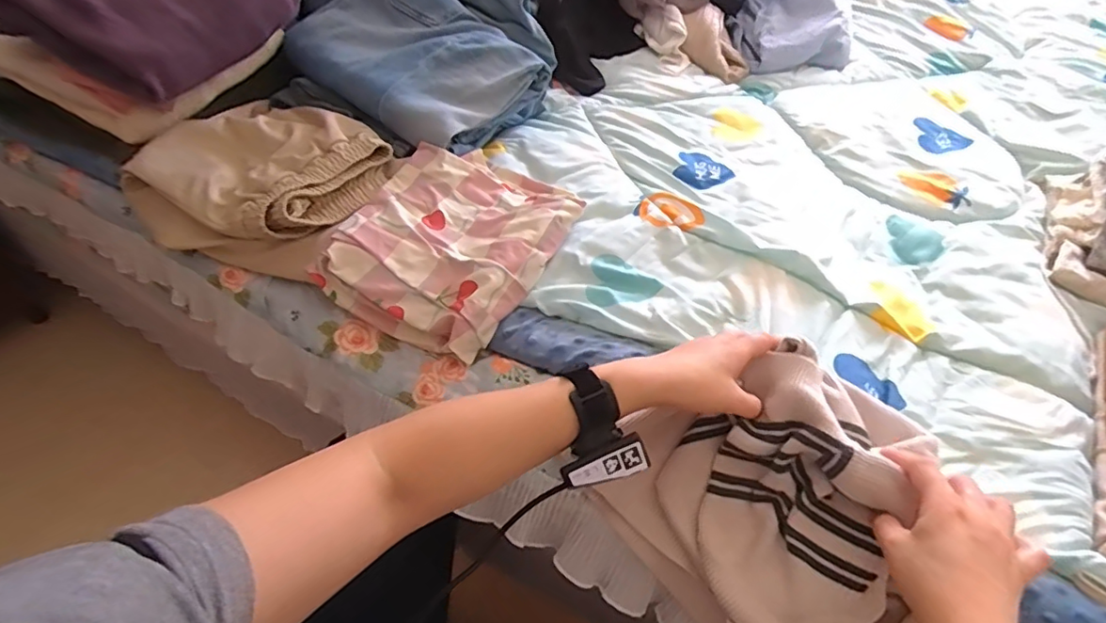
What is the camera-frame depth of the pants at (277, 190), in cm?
68.9
